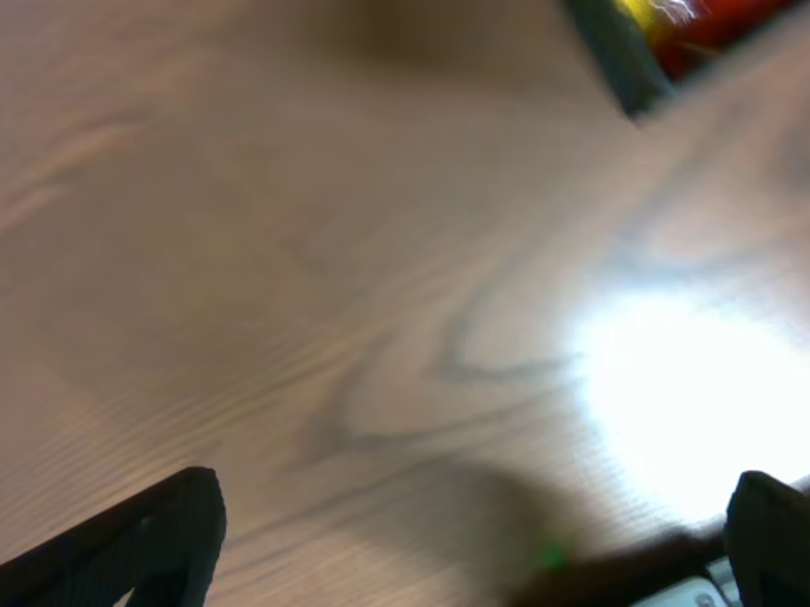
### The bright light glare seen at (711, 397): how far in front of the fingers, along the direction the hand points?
17.8 cm

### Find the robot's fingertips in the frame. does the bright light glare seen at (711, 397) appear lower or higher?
Higher

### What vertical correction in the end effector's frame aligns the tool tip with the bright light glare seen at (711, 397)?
Down by 10.6 cm

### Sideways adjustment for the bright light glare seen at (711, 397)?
Right by 13.4 cm

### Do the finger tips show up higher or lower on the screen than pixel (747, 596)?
Higher

